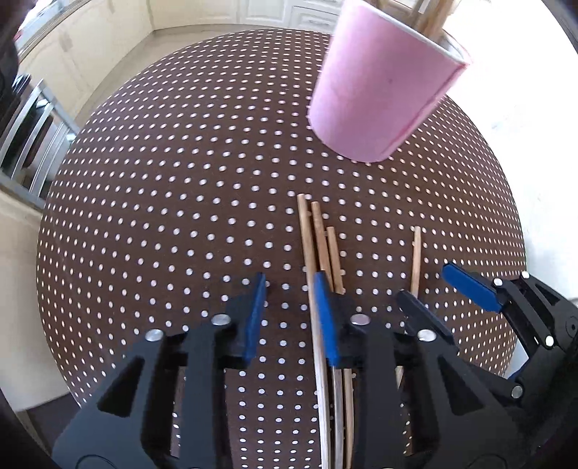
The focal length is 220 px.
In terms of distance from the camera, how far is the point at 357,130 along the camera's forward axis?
14.0cm

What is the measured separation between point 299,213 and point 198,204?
68 mm

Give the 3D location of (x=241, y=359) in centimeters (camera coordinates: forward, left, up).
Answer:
(6.4, 1.7, -4.6)

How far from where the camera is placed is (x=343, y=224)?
0.152 metres

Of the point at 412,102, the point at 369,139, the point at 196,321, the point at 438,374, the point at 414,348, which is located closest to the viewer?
the point at 438,374

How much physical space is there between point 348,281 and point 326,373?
0.064 meters

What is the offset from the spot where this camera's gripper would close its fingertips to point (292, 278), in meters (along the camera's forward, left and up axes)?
(0.007, -0.001, 0.000)

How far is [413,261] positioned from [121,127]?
0.275m

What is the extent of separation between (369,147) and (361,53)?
0.072m

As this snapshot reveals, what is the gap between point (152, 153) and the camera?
0.477 ft

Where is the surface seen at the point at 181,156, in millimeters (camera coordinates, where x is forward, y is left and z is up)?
(149, 82, 51)

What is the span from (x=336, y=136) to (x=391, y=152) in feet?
0.160

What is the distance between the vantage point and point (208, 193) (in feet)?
0.473

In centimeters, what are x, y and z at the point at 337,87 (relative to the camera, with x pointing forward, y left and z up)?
(12.5, -3.0, 8.9)

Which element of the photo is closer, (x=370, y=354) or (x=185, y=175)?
(x=370, y=354)

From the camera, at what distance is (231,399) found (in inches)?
4.26

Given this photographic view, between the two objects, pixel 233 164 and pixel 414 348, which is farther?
pixel 233 164

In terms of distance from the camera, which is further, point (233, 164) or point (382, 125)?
point (233, 164)

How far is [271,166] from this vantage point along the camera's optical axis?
0.513ft

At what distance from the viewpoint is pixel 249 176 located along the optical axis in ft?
0.498

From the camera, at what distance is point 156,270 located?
0.125 m

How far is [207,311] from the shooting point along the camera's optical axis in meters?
0.124

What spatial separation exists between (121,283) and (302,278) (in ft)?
0.412

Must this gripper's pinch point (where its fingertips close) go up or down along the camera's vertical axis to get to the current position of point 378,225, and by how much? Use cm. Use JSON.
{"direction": "up", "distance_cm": 3.3}

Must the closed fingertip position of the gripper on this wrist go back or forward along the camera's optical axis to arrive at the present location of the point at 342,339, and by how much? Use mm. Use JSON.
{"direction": "back", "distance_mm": 54}

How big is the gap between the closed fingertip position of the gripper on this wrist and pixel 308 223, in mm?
41

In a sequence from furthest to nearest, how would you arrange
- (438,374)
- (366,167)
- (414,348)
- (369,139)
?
(366,167) > (369,139) > (414,348) > (438,374)
